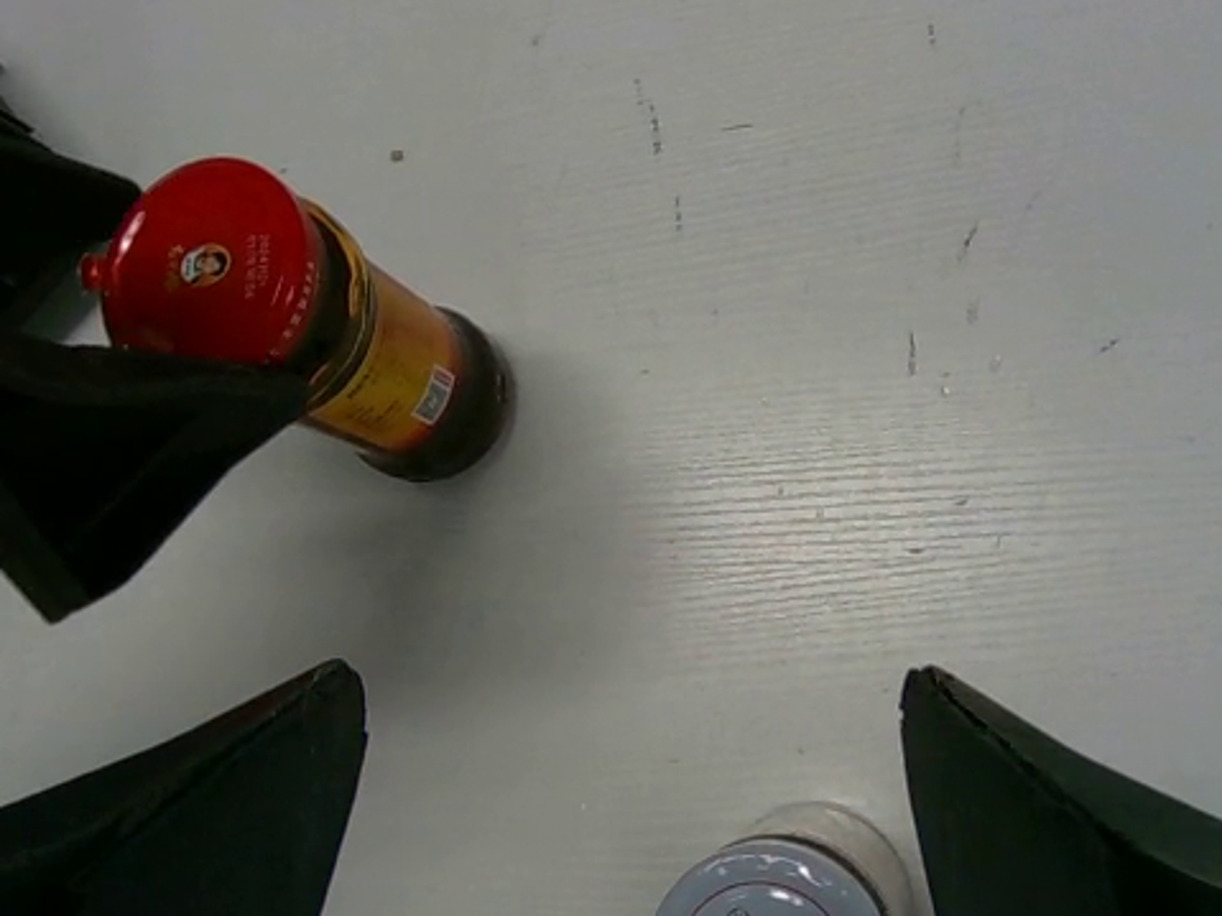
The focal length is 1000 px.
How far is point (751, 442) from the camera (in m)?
0.357
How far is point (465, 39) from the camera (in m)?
0.408
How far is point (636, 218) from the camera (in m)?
0.378
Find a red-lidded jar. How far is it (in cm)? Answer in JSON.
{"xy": [223, 266], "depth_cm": 26.1}
